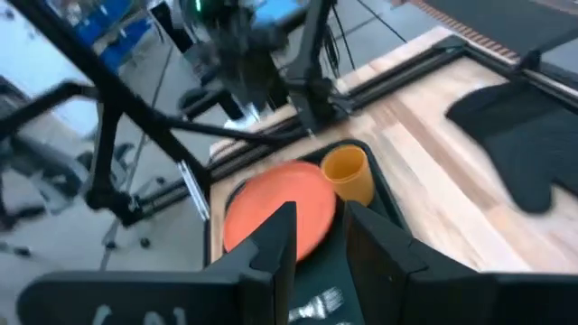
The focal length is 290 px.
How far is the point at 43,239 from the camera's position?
2644 mm

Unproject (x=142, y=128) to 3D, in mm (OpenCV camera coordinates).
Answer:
(-314, -76, 618)

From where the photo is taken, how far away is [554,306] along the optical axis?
35 millimetres

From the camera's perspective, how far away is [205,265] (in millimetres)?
622

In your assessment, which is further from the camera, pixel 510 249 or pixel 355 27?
pixel 355 27

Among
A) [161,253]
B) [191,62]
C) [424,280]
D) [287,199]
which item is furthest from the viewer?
[161,253]

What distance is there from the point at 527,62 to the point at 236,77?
0.58m

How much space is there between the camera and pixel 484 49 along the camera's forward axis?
0.68 m

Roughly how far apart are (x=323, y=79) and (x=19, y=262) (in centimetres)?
322.3

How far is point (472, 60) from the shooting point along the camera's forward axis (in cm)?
68.9

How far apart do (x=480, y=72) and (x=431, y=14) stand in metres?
2.25

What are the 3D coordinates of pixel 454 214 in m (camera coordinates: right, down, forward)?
(0.266, 0.081, 0.476)

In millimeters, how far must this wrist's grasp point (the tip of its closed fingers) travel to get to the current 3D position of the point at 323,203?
467

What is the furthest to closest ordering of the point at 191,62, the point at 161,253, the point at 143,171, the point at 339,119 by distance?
the point at 143,171
the point at 161,253
the point at 191,62
the point at 339,119

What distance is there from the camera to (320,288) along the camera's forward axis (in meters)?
0.49

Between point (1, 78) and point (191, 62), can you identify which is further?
point (1, 78)

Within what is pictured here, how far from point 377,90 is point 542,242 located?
18.54 inches

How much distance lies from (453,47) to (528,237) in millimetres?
506

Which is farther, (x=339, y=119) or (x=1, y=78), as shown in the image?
(x=1, y=78)

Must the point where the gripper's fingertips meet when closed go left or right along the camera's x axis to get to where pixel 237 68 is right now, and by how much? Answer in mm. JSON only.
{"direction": "left", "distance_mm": 95}

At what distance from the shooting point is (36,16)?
1.510 feet

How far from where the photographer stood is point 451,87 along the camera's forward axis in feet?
2.18

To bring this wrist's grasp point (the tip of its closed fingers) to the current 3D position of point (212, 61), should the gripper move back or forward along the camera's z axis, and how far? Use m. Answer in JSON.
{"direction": "forward", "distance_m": 0.345}

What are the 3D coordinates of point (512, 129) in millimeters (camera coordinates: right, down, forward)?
(388, -62, 511)

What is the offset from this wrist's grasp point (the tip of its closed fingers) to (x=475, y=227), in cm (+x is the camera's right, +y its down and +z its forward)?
(27.3, 7.8, 34.0)

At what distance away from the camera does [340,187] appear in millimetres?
491

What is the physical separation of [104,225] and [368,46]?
8.867ft
